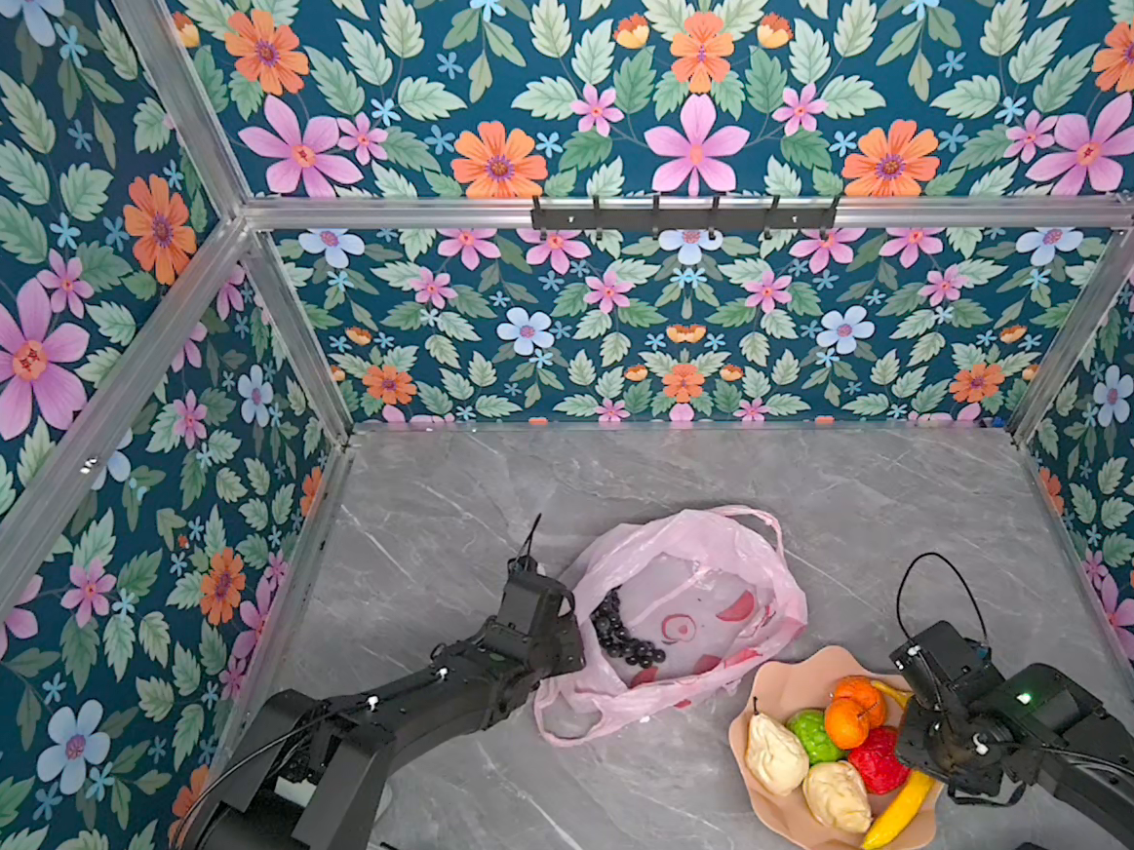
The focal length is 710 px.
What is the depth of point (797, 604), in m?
0.931
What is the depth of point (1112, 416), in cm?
104.3
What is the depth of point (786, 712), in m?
0.893
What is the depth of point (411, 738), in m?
0.546
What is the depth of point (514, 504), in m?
1.127
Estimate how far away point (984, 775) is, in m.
0.702
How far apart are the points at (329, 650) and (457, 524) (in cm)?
25.5
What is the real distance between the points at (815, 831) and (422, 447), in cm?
84.3
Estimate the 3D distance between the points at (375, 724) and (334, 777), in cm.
4.6
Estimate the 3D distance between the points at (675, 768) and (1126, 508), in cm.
73.4
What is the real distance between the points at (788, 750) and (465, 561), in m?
0.537
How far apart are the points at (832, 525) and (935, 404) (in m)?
0.326
